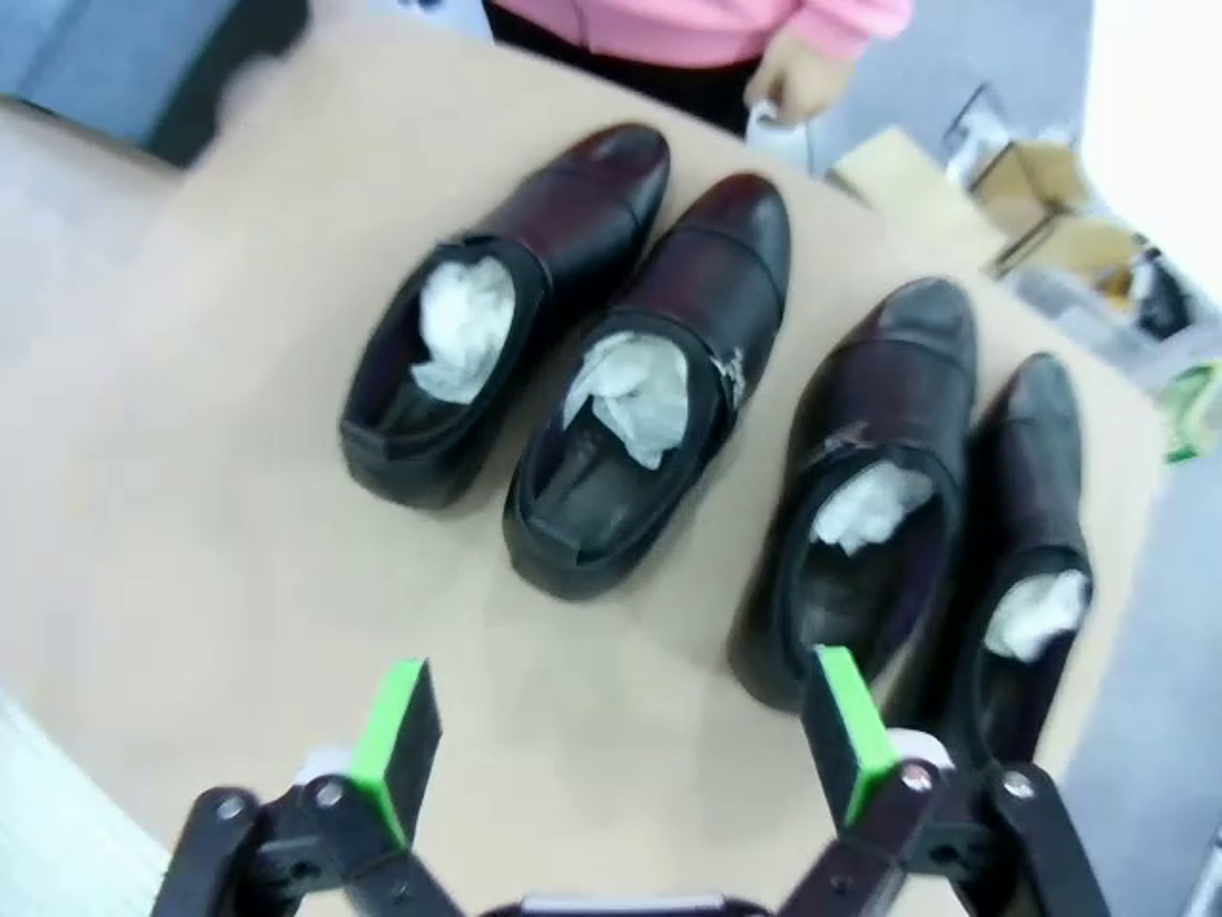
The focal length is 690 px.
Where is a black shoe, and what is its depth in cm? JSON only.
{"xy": [566, 237], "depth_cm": 33.0}
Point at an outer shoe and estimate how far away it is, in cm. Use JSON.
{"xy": [974, 711], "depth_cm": 26.7}
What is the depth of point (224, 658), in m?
0.35
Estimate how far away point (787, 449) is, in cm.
38.1
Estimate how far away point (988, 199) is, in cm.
128.0
